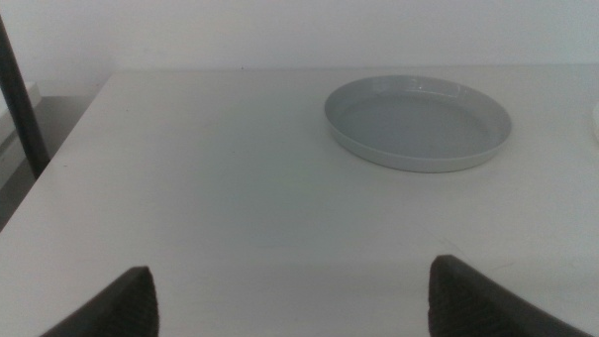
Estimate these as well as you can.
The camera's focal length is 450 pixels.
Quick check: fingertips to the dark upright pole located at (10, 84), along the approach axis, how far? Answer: ~11.9 inches
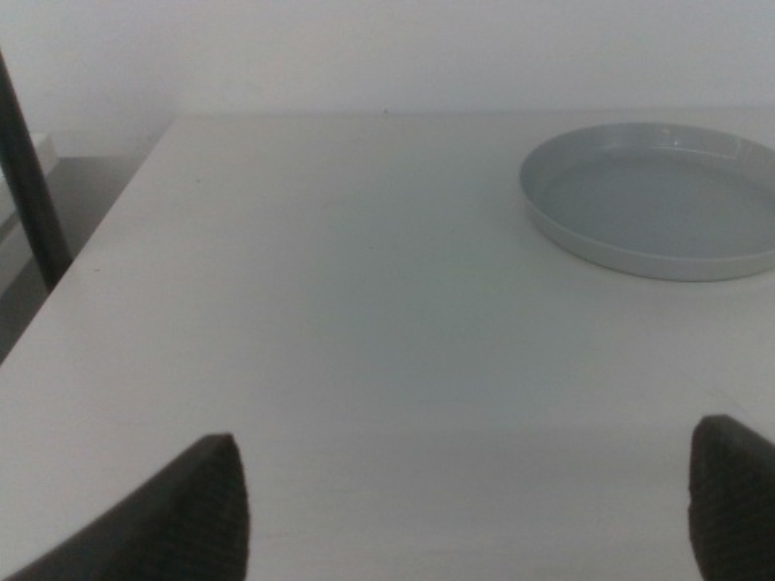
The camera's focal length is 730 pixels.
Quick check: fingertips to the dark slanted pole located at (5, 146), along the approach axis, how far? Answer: ~11.9 inches
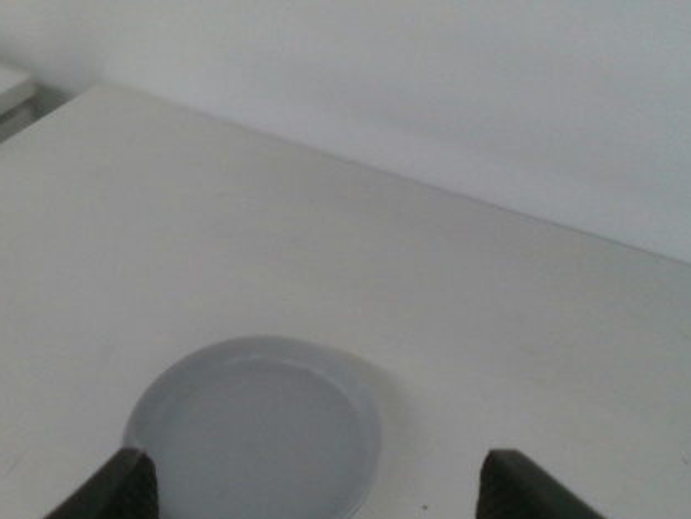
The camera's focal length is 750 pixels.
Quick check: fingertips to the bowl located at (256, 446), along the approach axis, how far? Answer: ~14.6 inches
